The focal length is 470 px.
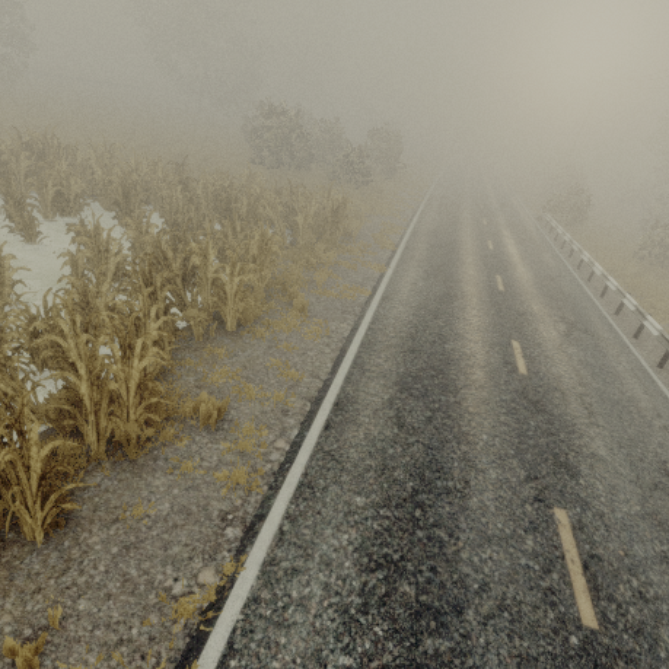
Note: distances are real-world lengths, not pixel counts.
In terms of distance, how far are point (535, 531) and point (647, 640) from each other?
1.51 metres

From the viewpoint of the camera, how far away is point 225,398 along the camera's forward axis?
7.65m

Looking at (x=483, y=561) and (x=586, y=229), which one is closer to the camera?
(x=483, y=561)

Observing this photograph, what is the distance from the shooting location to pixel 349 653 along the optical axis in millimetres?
4182

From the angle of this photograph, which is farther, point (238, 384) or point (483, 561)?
point (238, 384)

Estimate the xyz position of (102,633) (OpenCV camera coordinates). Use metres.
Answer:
(-2.12, 2.74, 4.13)

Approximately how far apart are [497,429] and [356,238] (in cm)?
1216

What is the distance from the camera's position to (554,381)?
33.1 ft

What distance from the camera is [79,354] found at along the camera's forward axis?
20.8 feet

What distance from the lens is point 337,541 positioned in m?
5.30

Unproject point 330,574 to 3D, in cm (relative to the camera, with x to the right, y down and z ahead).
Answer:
(-5, 259, 489)

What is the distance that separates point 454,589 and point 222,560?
8.37ft

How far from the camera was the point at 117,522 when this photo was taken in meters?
5.18

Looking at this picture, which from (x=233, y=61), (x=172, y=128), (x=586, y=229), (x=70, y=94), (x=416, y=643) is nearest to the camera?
(x=416, y=643)

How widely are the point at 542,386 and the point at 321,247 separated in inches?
329

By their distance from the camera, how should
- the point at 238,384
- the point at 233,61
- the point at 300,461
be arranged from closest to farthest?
1. the point at 300,461
2. the point at 238,384
3. the point at 233,61

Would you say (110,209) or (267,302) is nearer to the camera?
(267,302)

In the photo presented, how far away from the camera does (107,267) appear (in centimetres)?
1040
